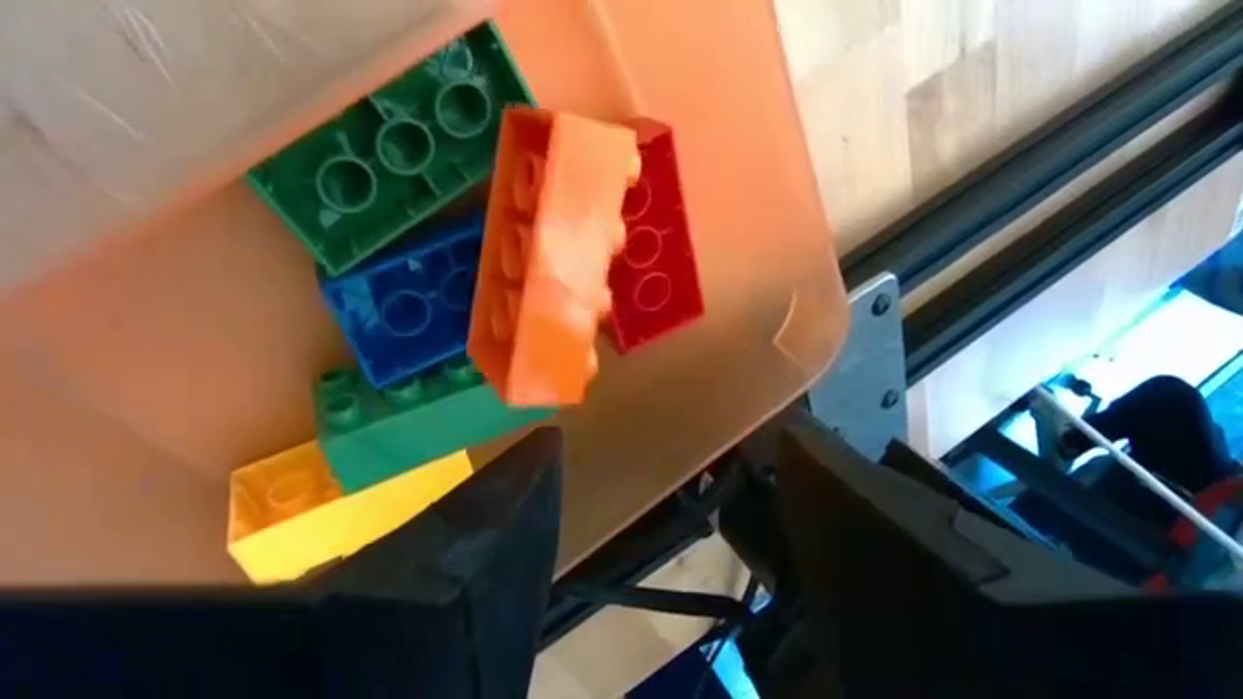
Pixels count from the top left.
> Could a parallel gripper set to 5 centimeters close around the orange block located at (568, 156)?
yes
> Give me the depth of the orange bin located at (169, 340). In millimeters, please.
161 millimeters
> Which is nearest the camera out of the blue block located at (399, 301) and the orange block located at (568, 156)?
the orange block
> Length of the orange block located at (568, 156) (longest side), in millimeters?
63 millimeters
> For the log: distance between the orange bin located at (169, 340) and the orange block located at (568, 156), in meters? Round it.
0.12 meters
